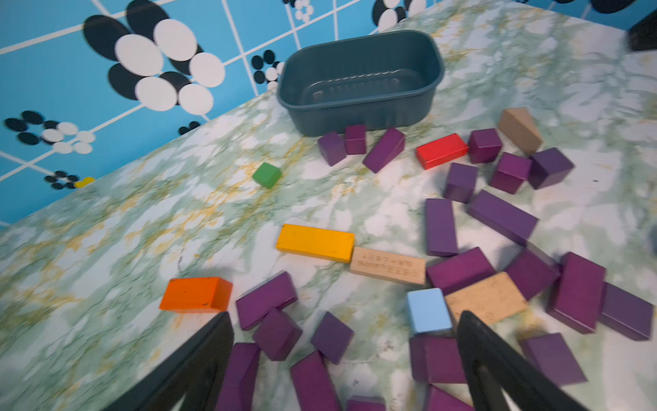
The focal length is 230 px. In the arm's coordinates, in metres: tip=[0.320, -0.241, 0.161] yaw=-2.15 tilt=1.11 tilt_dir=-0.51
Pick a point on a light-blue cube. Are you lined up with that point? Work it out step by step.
Light-blue cube: pixel (427, 307)
Spot straight below the gripper: (363, 352)
Gap right in the picture ≈ 0.058 m
Gap up in the picture ≈ 0.027 m
Picture right, in the arm's axes = (cos(yaw), sin(yaw)) = (cos(-2.15), sin(-2.15)) = (-0.547, -0.837)
Picture up, in the arm's axes = (-sin(yaw), cos(yaw)) = (0.837, -0.547)
Move = gap right * picture right + gap up * picture up = 0.058 * (-0.547, -0.837) + 0.027 * (0.837, -0.547) = (-0.009, -0.063) m
New position = tip + move = (0.320, -0.241) + (-0.009, -0.063) = (0.311, -0.304) m
Length of the move = sqrt((-0.009)^2 + (-0.063)^2) = 0.064 m
Lined up (within 0.02 m)? 0.064 >= 0.02, so no
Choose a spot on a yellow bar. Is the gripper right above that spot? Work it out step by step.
Yellow bar: pixel (309, 241)
Spot straight below the gripper: (363, 352)
Gap right in the picture ≈ -0.056 m
Gap up in the picture ≈ 0.100 m
Picture right, in the arm's axes = (cos(yaw), sin(yaw)) = (cos(-2.15), sin(-2.15)) = (-0.547, -0.837)
Picture up, in the arm's axes = (-sin(yaw), cos(yaw)) = (0.837, -0.547)
Move = gap right * picture right + gap up * picture up = -0.056 * (-0.547, -0.837) + 0.100 * (0.837, -0.547) = (0.114, -0.008) m
New position = tip + move = (0.320, -0.241) + (0.114, -0.008) = (0.434, -0.249) m
Length of the move = sqrt(0.114^2 + (-0.008)^2) = 0.114 m
Lined up (within 0.02 m)? 0.114 >= 0.02, so no
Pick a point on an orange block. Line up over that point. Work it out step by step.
Orange block: pixel (202, 294)
Spot straight below the gripper: (363, 352)
Gap right in the picture ≈ -0.162 m
Gap up in the picture ≈ 0.047 m
Picture right, in the arm's axes = (cos(yaw), sin(yaw)) = (cos(-2.15), sin(-2.15)) = (-0.547, -0.837)
Picture up, in the arm's axes = (-sin(yaw), cos(yaw)) = (0.837, -0.547)
Move = gap right * picture right + gap up * picture up = -0.162 * (-0.547, -0.837) + 0.047 * (0.837, -0.547) = (0.128, 0.110) m
New position = tip + move = (0.320, -0.241) + (0.128, 0.110) = (0.448, -0.131) m
Length of the move = sqrt(0.128^2 + 0.110^2) = 0.169 m
Lined up already (within 0.02 m)? 0.169 >= 0.02, so no
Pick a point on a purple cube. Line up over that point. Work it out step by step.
Purple cube: pixel (462, 176)
Spot straight below the gripper: (363, 352)
Gap right in the picture ≈ 0.124 m
Gap up in the picture ≈ 0.155 m
Picture right, in the arm's axes = (cos(yaw), sin(yaw)) = (cos(-2.15), sin(-2.15)) = (-0.547, -0.837)
Picture up, in the arm's axes = (-sin(yaw), cos(yaw)) = (0.837, -0.547)
Move = gap right * picture right + gap up * picture up = 0.124 * (-0.547, -0.837) + 0.155 * (0.837, -0.547) = (0.062, -0.189) m
New position = tip + move = (0.320, -0.241) + (0.062, -0.189) = (0.382, -0.430) m
Length of the move = sqrt(0.062^2 + (-0.189)^2) = 0.199 m
Lined up already (within 0.02 m)? 0.199 >= 0.02, so no
